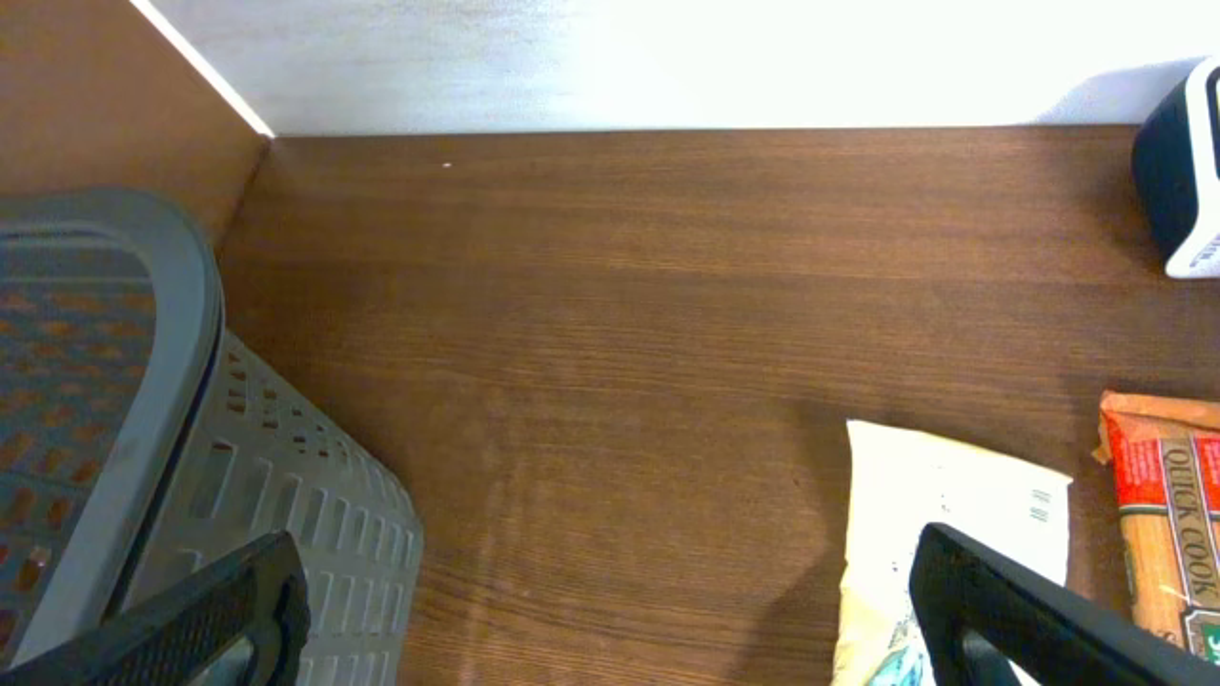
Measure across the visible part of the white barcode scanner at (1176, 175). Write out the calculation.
Actual span: about 12.4 cm
Endpoints: (1176, 88), (1176, 277)
Apparent span = 277 - 88 = 189 px
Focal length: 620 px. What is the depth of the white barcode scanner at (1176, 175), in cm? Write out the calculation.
Depth = focal length * actual span / apparent span = 620 * 12.4 / 189 = 40.7 cm
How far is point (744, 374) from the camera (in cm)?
45.1
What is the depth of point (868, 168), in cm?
51.0
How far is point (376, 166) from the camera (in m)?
0.605
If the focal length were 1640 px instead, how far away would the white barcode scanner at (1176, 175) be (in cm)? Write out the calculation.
Depth = focal length * actual span / apparent span = 1640 * 12.4 / 189 = 107.6 cm
